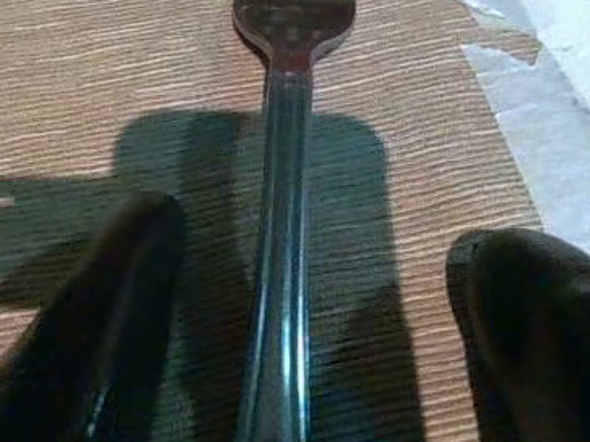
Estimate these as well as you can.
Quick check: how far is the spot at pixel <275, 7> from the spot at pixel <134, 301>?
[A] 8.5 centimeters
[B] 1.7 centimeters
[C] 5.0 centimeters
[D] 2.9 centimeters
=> A
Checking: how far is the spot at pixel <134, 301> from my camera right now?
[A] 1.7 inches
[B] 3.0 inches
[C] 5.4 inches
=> B
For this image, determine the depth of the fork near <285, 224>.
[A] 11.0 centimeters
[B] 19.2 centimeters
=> A
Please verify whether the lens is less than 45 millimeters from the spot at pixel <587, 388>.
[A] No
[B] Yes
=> A
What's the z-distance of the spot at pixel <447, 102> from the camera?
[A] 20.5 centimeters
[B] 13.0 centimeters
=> B
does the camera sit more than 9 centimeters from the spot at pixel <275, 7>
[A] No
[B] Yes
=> B
